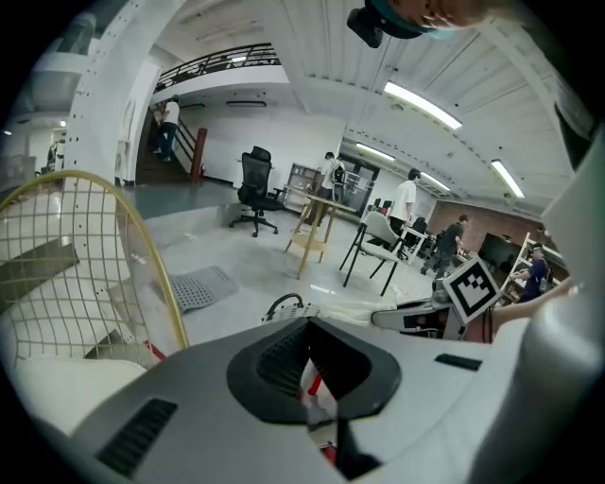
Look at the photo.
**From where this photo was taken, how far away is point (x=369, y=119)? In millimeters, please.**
2625 millimeters

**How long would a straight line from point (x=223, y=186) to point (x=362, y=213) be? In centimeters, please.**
452.6 centimeters

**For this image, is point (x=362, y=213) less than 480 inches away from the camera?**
Yep

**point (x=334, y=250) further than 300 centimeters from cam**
Nope

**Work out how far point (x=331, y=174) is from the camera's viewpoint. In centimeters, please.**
278.9 centimeters

